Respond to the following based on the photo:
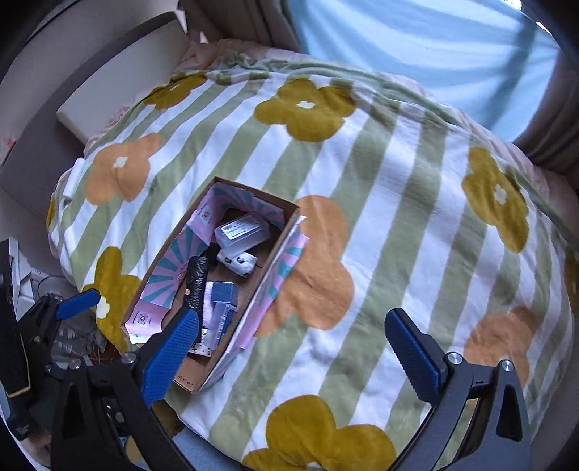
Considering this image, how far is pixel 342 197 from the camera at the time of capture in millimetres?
432

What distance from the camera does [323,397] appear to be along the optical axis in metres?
0.310

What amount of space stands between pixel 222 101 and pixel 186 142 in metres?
0.207

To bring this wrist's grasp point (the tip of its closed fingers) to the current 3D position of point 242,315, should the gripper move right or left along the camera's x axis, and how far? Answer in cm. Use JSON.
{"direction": "left", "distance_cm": 6.4}

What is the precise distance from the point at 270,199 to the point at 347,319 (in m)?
0.243

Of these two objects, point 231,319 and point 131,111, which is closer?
point 231,319

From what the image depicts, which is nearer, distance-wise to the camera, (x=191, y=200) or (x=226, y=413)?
(x=226, y=413)

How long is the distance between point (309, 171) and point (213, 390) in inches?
18.42

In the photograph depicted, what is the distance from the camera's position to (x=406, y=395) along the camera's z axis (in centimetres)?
29.6

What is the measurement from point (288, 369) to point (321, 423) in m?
0.116

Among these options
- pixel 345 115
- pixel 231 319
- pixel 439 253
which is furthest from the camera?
pixel 345 115

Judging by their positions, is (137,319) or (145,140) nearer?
(137,319)

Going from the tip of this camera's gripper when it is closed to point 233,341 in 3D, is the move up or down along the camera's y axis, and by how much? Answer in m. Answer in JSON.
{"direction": "down", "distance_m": 0.089}

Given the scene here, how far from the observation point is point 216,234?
0.375 meters

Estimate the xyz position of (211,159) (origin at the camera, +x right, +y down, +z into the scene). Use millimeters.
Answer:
(-190, -213, 483)

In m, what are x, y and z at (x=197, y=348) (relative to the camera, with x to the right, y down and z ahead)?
(-0.157, 0.173, 0.325)

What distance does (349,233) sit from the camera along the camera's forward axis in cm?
41.3

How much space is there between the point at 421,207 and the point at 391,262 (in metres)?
0.136

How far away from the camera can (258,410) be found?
0.304 metres

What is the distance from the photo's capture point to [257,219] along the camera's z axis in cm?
39.4

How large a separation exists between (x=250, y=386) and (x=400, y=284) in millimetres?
325

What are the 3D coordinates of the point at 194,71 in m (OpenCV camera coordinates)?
(-0.388, -0.718, 0.628)

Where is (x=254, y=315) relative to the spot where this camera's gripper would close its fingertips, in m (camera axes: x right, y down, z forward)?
(-0.058, 0.076, 0.218)

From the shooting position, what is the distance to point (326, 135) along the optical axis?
0.455m

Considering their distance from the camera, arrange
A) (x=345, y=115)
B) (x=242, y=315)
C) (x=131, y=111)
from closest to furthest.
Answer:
(x=242, y=315) < (x=345, y=115) < (x=131, y=111)

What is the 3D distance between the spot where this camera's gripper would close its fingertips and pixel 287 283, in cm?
26.1

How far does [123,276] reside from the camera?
0.404m
